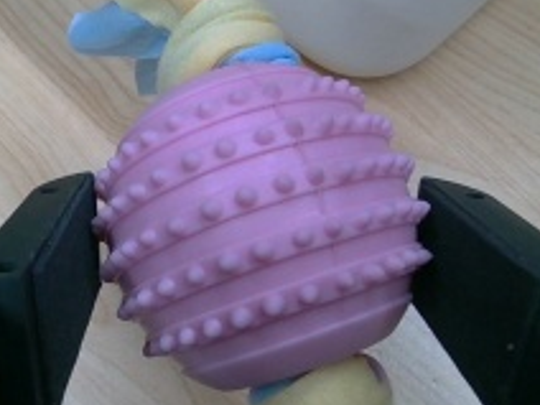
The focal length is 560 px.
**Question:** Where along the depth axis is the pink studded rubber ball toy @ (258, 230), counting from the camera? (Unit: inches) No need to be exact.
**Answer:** 3 in

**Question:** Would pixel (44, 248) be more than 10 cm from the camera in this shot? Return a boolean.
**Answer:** false

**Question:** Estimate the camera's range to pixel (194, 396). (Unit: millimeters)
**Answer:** 178 mm

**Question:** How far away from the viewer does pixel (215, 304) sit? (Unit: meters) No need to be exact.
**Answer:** 0.08 m

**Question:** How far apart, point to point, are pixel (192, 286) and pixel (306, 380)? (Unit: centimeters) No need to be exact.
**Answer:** 2 cm

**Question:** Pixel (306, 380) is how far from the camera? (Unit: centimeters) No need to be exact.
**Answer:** 8 cm

